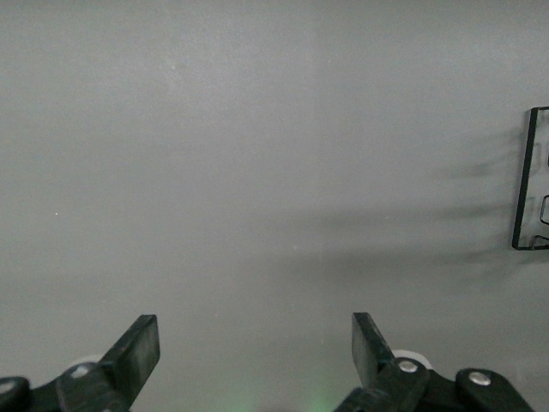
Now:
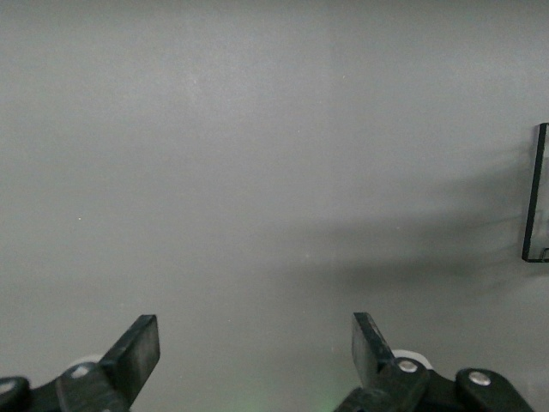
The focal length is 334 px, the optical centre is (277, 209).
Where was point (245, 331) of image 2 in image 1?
[233, 326]
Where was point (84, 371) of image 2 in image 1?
on the gripper
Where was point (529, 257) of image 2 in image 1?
[519, 244]
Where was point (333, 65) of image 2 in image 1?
[318, 49]
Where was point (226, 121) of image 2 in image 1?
[207, 109]
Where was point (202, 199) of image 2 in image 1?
[184, 191]
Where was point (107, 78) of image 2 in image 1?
[79, 64]
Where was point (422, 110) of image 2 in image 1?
[411, 95]
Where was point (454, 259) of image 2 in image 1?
[444, 248]
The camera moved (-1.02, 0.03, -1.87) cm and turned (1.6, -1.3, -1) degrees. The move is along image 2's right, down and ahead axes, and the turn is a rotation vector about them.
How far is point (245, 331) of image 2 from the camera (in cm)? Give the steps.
Same point in image 1: (233, 326)
Lens distortion: small
Corrected for the turn = (233, 326) rotated by (-1.6, 1.3, 1) degrees = (238, 336)
Parallax in x = 238 - 245 = -7 px, too small to triangulate
Depth ≈ 59.6 cm
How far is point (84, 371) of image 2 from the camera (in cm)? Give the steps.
Same point in image 1: it moves with the camera, so can't triangulate
Depth ≈ 10.5 cm
